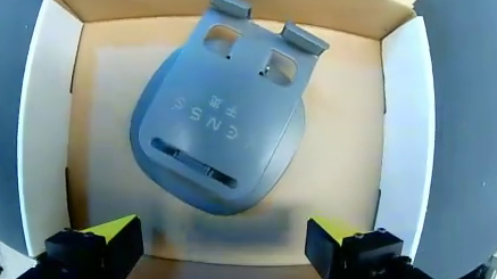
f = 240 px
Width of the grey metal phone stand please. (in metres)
0.077
